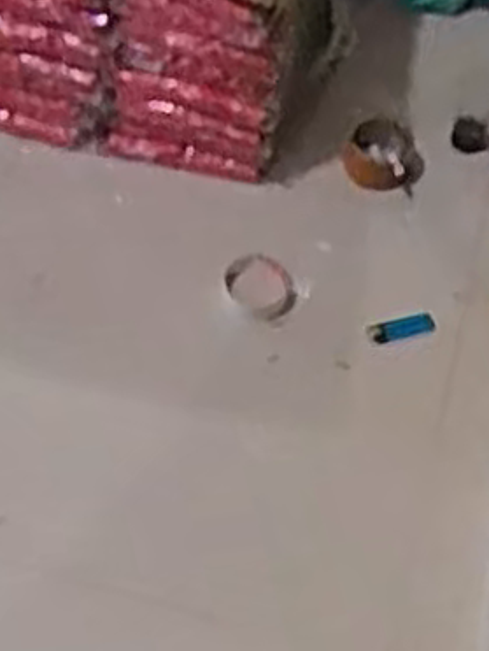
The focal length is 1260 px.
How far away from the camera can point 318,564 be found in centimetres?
129.9

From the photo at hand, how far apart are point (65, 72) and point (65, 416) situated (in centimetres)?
41.1

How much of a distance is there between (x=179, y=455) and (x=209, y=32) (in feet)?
1.547

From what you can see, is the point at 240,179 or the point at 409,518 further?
the point at 240,179

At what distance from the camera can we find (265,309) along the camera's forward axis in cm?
146.0

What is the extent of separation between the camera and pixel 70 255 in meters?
1.543

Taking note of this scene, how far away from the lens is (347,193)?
158.8 centimetres

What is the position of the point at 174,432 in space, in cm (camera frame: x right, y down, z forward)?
(-7.8, 11.9, 139.1)

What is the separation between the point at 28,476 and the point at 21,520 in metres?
0.060

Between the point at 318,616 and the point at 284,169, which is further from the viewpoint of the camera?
the point at 284,169

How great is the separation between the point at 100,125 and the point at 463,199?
46.5cm

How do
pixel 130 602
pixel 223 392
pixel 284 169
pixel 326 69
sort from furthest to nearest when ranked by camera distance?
pixel 326 69 > pixel 284 169 > pixel 223 392 > pixel 130 602

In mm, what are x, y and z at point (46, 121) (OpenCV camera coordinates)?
(-242, -246, 1561)

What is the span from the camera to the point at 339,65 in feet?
5.654

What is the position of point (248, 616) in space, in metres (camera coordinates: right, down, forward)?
(0.004, 0.295, 1.253)

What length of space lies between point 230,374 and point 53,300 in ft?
0.768

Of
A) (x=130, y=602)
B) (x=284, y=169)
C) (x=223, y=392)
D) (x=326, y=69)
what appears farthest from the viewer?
(x=326, y=69)

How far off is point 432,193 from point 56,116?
47.7 cm

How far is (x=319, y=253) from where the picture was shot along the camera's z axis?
1.538 meters

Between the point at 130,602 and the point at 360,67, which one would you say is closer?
the point at 130,602

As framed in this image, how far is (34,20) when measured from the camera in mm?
1451

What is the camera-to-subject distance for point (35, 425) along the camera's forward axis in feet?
4.507

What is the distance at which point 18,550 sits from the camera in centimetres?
123.5
